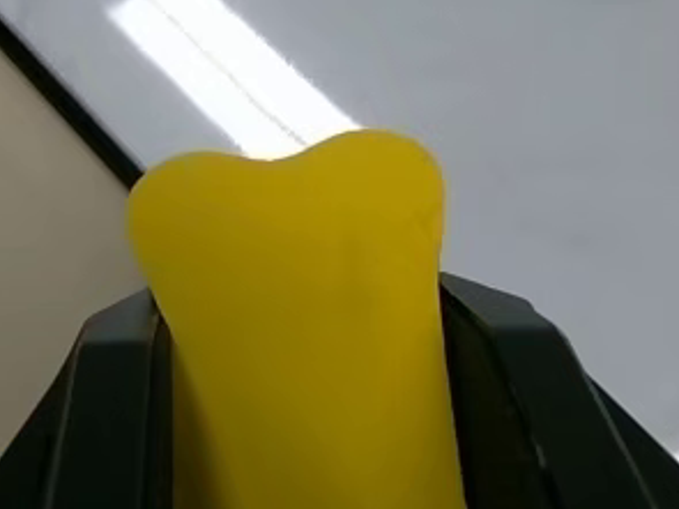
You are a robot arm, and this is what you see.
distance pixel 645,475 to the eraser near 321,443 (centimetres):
2.6
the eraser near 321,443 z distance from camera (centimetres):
8.1
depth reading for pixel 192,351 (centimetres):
8.3
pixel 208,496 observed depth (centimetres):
8.0
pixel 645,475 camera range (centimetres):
7.0
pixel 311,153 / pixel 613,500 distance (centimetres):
4.4
